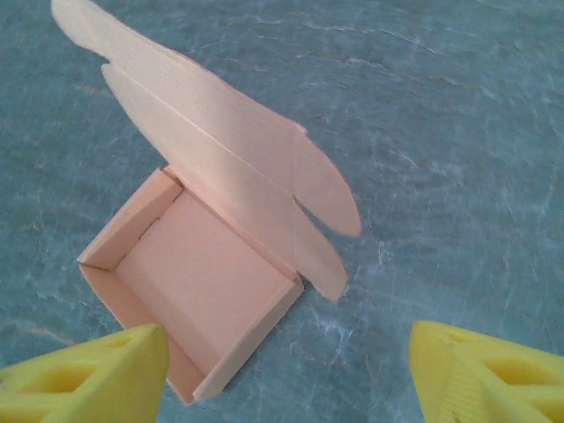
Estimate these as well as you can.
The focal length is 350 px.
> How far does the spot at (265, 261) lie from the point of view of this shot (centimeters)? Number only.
28.4
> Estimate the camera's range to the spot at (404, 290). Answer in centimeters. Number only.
25.7
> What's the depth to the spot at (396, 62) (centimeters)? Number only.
32.2
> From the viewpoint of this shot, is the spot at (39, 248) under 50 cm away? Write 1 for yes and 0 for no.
1
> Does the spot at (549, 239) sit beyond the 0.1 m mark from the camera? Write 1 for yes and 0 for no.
1
